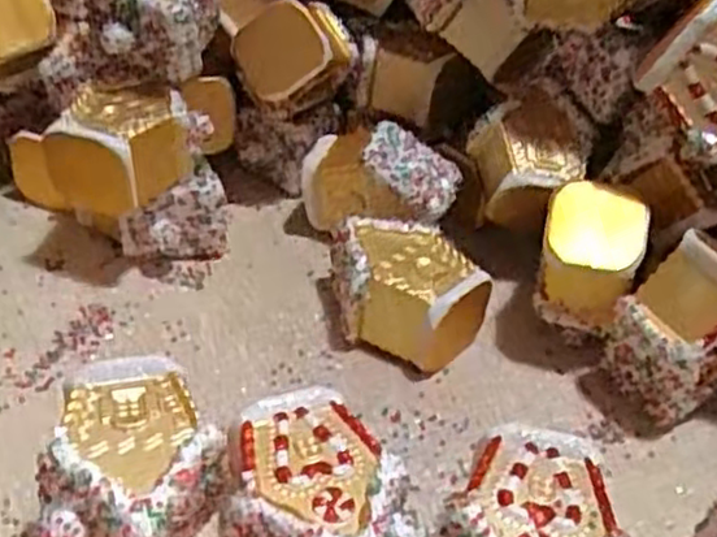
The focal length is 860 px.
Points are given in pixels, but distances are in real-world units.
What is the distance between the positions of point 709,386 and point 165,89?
305 mm

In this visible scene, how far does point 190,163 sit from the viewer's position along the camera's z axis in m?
0.453

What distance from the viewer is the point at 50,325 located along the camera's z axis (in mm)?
427

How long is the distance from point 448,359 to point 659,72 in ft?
0.540

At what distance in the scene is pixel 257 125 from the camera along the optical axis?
528 millimetres

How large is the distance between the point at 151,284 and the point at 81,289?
0.119ft

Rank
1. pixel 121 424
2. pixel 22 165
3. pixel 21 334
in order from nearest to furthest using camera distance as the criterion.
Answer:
pixel 121 424 < pixel 21 334 < pixel 22 165

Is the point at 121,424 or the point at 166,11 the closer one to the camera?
the point at 121,424

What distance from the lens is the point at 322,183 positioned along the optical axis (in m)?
0.482

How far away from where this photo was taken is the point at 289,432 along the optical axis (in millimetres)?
331

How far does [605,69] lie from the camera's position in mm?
458

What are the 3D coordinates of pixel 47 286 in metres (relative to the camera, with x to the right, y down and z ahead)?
(-0.163, 0.009, 0.450)

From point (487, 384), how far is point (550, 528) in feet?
0.403

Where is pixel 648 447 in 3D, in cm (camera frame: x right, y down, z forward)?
(13.4, 8.3, 40.1)

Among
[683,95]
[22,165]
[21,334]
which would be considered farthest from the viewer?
[22,165]

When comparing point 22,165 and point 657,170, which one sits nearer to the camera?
point 657,170

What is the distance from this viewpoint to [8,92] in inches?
19.43

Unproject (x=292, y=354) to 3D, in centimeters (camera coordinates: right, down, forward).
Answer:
(-3.2, 4.2, 42.5)

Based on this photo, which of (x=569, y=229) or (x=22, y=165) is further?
(x=22, y=165)

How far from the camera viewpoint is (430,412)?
40.4 centimetres

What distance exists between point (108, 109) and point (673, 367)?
29.7 cm

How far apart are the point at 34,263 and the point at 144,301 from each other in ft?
0.228

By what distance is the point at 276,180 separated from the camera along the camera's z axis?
532 mm
